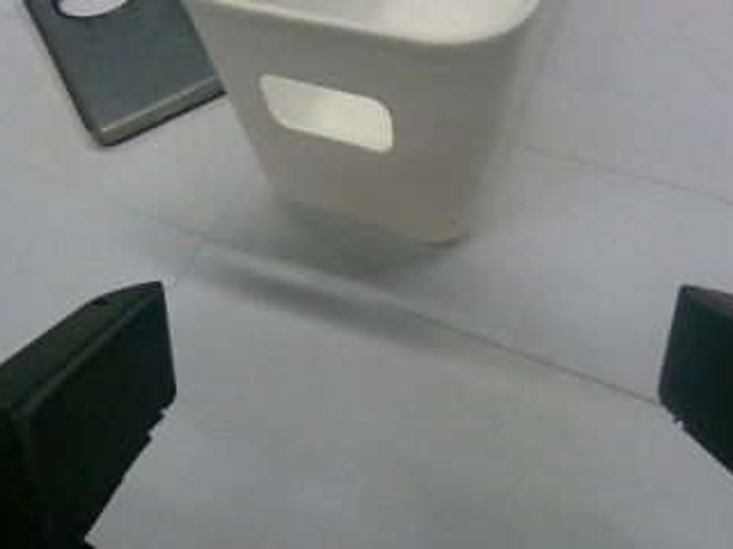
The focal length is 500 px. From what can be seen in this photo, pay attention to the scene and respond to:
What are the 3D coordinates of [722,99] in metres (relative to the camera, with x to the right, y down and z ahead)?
(0.159, -0.078, 0.220)

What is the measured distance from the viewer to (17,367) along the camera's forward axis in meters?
0.06

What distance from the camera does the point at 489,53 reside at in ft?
0.36

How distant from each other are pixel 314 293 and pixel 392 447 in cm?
6.3

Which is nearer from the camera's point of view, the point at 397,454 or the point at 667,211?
the point at 397,454

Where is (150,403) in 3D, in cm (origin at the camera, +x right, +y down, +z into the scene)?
(-3.6, 2.2, 8.4)

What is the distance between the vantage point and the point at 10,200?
0.22 m

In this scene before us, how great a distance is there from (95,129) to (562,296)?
22.0cm

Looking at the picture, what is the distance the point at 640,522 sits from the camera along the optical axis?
143mm

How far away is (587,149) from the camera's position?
212mm

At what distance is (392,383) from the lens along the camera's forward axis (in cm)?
16.9

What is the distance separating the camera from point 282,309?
0.610 ft

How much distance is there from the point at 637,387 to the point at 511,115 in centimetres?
12.9

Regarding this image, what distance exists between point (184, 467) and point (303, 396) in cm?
4.4

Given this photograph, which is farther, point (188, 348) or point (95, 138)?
point (95, 138)

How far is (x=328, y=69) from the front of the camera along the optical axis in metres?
0.12

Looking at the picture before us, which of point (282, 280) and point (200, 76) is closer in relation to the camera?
point (282, 280)
